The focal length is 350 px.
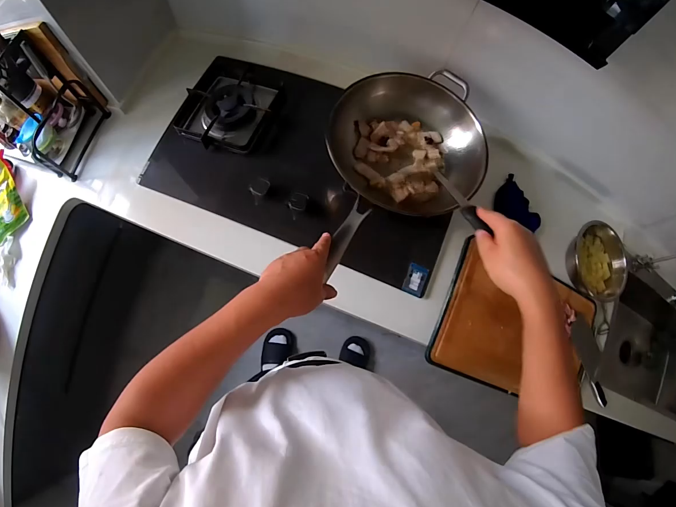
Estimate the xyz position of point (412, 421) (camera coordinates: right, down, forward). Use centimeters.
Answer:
(7.4, 16.5, 31.5)

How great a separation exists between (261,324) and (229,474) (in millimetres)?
198

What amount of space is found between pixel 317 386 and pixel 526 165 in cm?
78.5

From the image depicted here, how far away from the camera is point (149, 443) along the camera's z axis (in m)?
0.27

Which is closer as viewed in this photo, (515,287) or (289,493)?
(289,493)

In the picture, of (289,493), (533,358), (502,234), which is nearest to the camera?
(289,493)

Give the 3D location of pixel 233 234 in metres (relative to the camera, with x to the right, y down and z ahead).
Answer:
(-0.457, -0.088, 1.498)

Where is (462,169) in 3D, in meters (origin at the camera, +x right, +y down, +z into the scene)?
(0.258, -0.180, 0.694)

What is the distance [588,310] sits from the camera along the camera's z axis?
76.5cm

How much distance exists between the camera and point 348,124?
2.235ft

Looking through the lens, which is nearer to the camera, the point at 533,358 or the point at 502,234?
the point at 533,358

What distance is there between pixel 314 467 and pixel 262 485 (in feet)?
0.16

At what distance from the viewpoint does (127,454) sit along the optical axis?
24.3 cm

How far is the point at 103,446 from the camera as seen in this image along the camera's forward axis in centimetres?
25.2

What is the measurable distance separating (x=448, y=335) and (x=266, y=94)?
0.74 meters

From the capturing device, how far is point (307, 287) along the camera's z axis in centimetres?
44.7

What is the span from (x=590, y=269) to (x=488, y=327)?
0.37 metres

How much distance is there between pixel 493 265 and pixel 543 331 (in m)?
0.10

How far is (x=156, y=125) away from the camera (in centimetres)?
80.3

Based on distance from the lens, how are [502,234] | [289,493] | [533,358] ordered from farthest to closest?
[502,234], [533,358], [289,493]

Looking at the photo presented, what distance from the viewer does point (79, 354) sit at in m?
1.00

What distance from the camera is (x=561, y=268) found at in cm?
77.8
